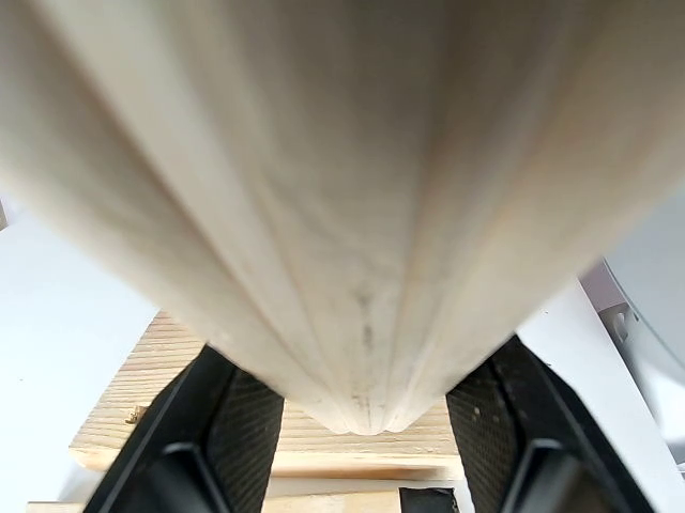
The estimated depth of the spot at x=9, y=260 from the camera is 429 mm.
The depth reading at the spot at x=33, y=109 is 41 mm.
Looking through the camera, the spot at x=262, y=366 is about 66 mm away.
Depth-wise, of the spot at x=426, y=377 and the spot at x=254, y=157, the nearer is the spot at x=254, y=157.
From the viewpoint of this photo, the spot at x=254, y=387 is 68 mm away.
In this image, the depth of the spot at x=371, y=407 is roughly 78 mm.
